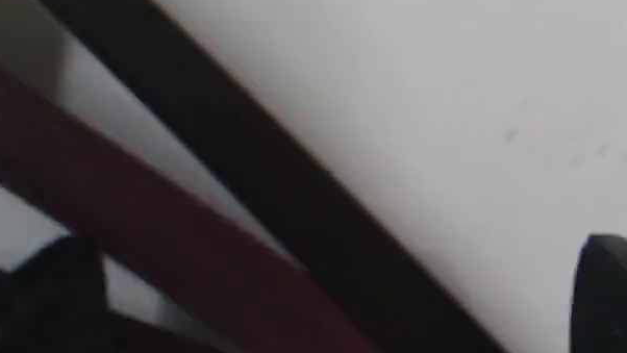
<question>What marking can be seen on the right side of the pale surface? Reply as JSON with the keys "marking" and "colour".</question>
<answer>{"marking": "a few small specks", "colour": "grey"}</answer>
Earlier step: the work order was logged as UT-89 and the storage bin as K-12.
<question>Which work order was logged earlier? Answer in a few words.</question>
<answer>Work order UT-89</answer>
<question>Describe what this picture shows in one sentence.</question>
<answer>A blurry close-up shows long, straight dark and reddish strips running diagonally across a pale background, with dark gripper tips at the lower corners.</answer>
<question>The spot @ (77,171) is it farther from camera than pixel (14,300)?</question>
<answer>yes</answer>
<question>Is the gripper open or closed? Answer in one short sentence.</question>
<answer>The gripper is open.</answer>
